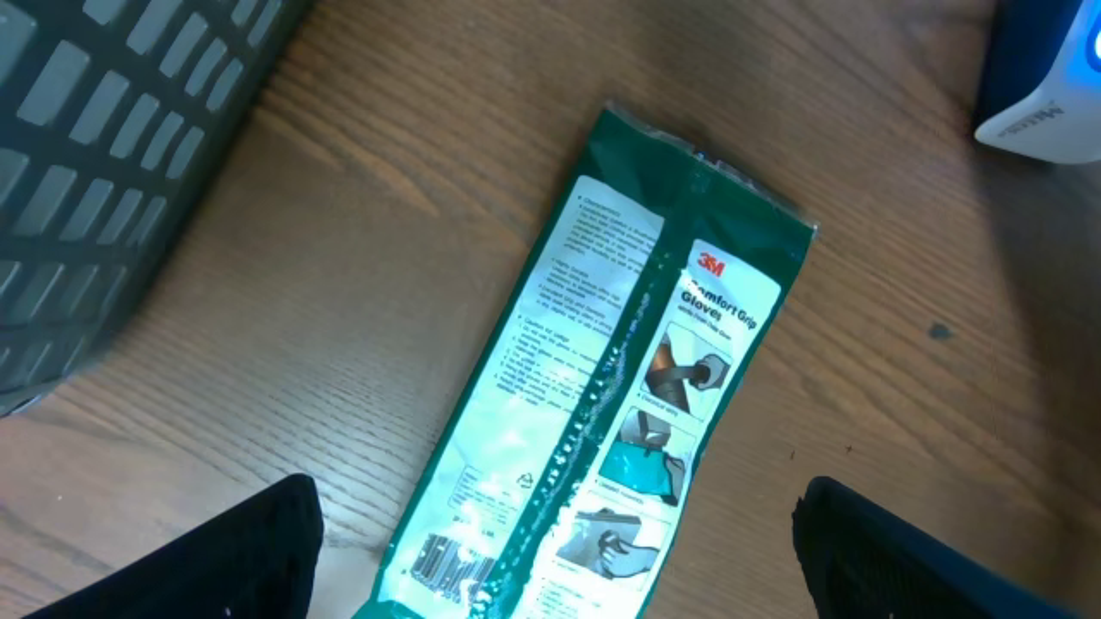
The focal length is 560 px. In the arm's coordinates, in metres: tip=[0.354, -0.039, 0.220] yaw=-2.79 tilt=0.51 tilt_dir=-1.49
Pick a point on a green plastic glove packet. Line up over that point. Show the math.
Green plastic glove packet: pixel (534, 539)
Going straight down, the gripper lands at: (497, 388)
Gap right in the picture ≈ 0.019 m
Gap up in the picture ≈ -0.076 m
Picture right, in the arm's axes = (cos(yaw), sin(yaw)) = (cos(-2.79), sin(-2.79)) = (-0.939, -0.344)
Picture up, in the arm's axes = (-sin(yaw), cos(yaw)) = (0.344, -0.939)
Move = gap right · picture right + gap up · picture up = 0.019 · (-0.939, -0.344) + (-0.076) · (0.344, -0.939) = (-0.044, 0.065) m
Target = tip + move = (0.354, -0.039) + (-0.044, 0.065) = (0.310, 0.026) m
Length of the move = √((-0.044)² + 0.065²) = 0.078 m
Lined up before the move (within 0.02 m)? 0.078 ≥ 0.02, so no
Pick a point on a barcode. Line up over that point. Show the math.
Barcode: pixel (453, 569)
Going straight down, the gripper lands at: (497, 388)
Gap right in the picture ≈ -0.021 m
Gap up in the picture ≈ -0.092 m
Picture right, in the arm's axes = (cos(yaw), sin(yaw)) = (cos(-2.79), sin(-2.79)) = (-0.939, -0.344)
Picture up, in the arm's axes = (-sin(yaw), cos(yaw)) = (0.344, -0.939)
Move = gap right · picture right + gap up · picture up = -0.021 · (-0.939, -0.344) + (-0.092) · (0.344, -0.939) = (-0.012, 0.094) m
Target = tip + move = (0.354, -0.039) + (-0.012, 0.094) = (0.342, 0.055) m
Length of the move = √((-0.012)² + 0.094²) = 0.095 m
Lined up before the move (within 0.02 m)? 0.095 ≥ 0.02, so no
